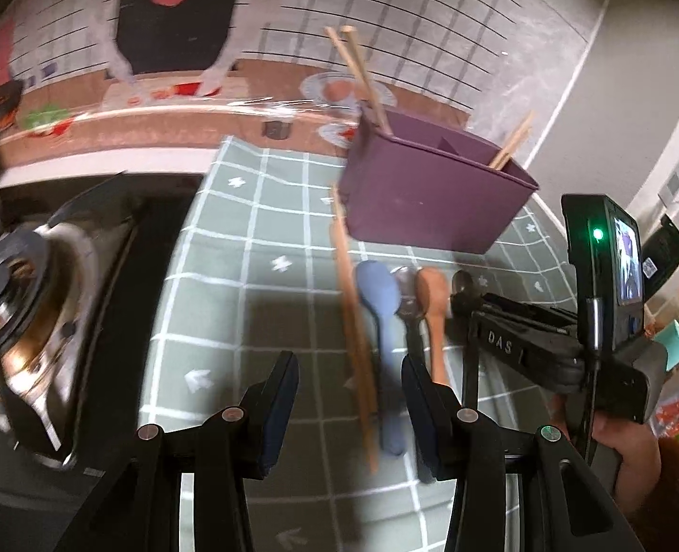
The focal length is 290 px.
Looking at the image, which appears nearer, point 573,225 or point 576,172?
point 573,225

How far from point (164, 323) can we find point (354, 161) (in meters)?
0.20

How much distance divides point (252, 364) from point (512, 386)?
20.4 centimetres

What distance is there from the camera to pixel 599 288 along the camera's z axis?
0.10m

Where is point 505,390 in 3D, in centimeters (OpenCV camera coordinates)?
(13.5, 9.3, 19.7)

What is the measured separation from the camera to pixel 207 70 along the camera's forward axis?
253mm

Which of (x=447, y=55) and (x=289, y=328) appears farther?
(x=447, y=55)

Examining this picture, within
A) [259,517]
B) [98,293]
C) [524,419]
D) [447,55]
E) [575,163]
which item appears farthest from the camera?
[575,163]

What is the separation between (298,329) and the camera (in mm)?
193

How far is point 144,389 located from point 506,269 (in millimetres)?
364

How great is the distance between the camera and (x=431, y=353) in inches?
7.97

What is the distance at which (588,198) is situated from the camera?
0.10 m

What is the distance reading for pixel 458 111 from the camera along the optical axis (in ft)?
1.08

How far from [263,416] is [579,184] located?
1.499 feet

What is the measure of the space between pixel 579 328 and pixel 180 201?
0.31 m

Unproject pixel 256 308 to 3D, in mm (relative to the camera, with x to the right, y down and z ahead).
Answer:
(-57, 22, 194)

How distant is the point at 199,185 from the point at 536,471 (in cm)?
31.5

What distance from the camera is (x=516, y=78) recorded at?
0.918 feet

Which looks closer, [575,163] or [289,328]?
[289,328]

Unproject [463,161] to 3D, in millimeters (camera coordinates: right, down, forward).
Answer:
(99, -93, 208)

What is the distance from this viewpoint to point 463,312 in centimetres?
22.1

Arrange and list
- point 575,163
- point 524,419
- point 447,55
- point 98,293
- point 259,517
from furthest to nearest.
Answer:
point 575,163
point 447,55
point 524,419
point 98,293
point 259,517

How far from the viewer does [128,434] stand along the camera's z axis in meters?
0.11
